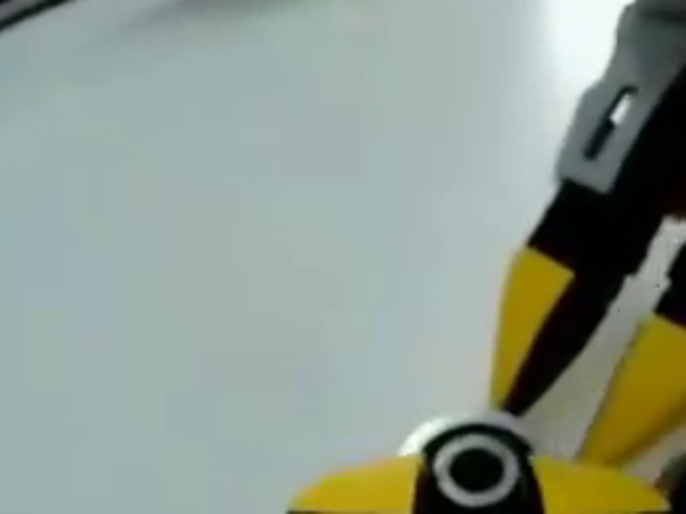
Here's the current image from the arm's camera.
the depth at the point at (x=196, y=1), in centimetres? 71.0 centimeters
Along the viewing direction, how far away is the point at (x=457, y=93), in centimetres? 34.3 centimeters
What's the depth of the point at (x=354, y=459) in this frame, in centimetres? 15.2 centimeters
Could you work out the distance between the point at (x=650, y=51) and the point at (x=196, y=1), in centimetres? 71.1 centimeters
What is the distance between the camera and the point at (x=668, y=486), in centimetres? 10.9 centimeters
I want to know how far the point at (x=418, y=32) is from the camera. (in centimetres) 45.9 centimeters
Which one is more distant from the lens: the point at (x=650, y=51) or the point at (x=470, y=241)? The point at (x=470, y=241)
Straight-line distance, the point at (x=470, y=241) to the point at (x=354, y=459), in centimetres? 10.7 centimeters
